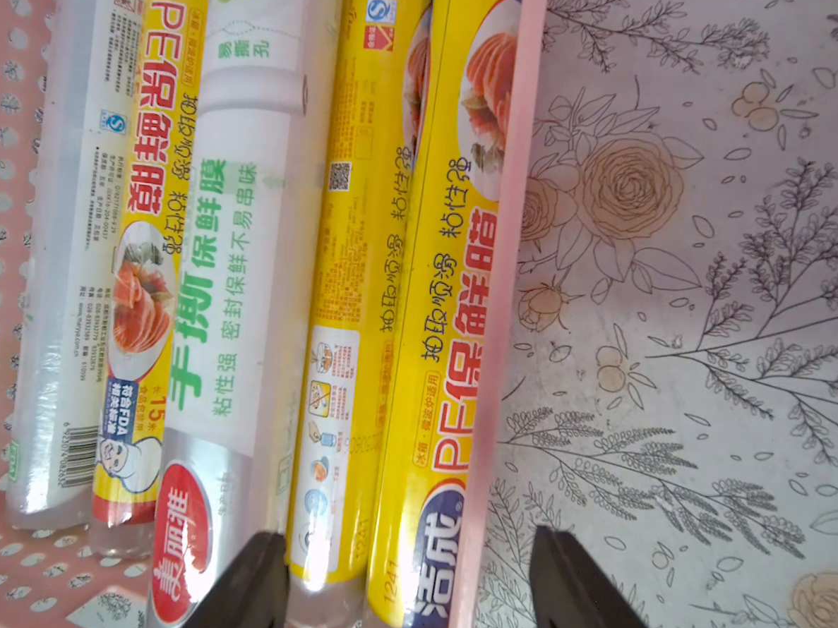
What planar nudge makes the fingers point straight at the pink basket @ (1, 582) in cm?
17.1 to the left; 10.3 down
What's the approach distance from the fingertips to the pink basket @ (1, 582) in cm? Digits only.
6.5
